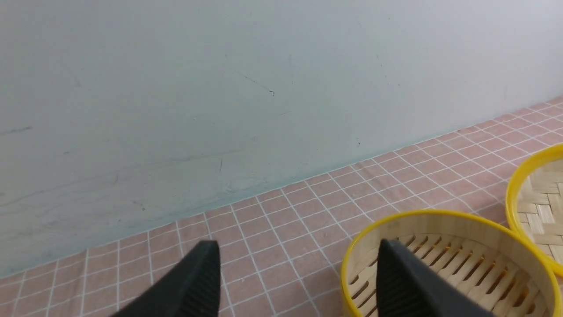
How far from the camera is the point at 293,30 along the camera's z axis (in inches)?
23.89

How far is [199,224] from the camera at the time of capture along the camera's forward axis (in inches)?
25.99

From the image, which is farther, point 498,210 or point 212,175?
point 212,175

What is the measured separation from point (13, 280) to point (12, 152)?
0.691 feet

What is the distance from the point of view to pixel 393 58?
70.4 cm

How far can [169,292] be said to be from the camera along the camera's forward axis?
8.5cm

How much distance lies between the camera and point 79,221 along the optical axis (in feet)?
2.075

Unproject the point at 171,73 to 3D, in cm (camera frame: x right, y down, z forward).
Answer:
(-16.2, -12.9, 56.8)

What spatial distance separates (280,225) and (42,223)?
366 mm

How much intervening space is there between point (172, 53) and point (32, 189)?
11.20 inches

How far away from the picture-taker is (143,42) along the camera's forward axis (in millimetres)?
535

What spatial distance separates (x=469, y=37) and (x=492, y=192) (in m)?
0.301

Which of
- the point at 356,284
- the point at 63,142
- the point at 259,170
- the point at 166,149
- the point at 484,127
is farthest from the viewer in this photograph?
the point at 484,127

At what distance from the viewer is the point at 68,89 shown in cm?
52.9

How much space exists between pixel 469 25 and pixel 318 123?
0.327 m

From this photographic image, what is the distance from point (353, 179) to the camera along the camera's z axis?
707 millimetres

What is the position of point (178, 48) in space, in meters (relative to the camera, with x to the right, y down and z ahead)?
(-0.148, -0.161, 0.556)

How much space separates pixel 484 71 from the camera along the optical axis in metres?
0.786

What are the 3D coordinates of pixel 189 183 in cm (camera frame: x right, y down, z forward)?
(-16.0, 3.4, 66.9)

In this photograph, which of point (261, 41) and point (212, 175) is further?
point (212, 175)

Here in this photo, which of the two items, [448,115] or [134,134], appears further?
[448,115]

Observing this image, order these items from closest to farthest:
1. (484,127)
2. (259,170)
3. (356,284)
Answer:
(356,284), (259,170), (484,127)

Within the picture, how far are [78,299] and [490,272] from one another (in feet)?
1.776
